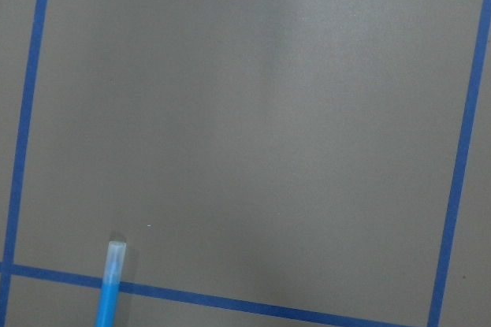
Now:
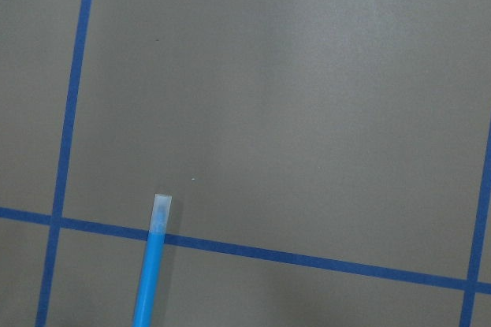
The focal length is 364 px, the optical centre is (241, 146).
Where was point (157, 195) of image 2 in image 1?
[110, 243]
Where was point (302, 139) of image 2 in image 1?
[261, 185]
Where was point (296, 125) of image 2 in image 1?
[256, 171]
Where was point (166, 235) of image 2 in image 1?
[121, 284]
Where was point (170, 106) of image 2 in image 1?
[125, 150]
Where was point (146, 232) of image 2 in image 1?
[100, 280]
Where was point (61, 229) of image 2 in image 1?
[13, 276]
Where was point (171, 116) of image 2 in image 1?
[126, 160]
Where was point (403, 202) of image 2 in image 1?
[364, 250]
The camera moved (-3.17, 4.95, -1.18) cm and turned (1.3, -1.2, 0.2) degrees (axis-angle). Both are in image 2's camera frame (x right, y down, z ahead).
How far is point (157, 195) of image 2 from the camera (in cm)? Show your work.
In image 1: (110, 243)
Lens distortion: small
Corrected for the turn = (110, 243) rotated by (-1.3, 1.2, -0.2) degrees = (118, 252)
Shift in y = 252 - 195 = 57 px
Pixels from centre = 252 - 146 = 106 px
Depth = (focal length * move down - pixels from centre * move ahead) / shift = (364 * 4.95 - 106 * (-1.18)) / 57 = (1801.8 - (-125.08)) / 57 = 1926.88 / 57 = 33.8 cm
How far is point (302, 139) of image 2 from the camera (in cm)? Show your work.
In image 1: (261, 185)
Lens distortion: small
Corrected for the turn = (261, 185) rotated by (-1.3, 1.2, -0.2) degrees = (269, 193)
Shift in y = 193 - 139 = 54 px
Pixels from centre = 193 - 146 = 47 px
Depth = (focal length * move down - pixels from centre * move ahead) / shift = (364 * 4.95 - 47 * (-1.18)) / 54 = (1801.8 - (-55.46)) / 54 = 1857.26 / 54 = 34.4 cm
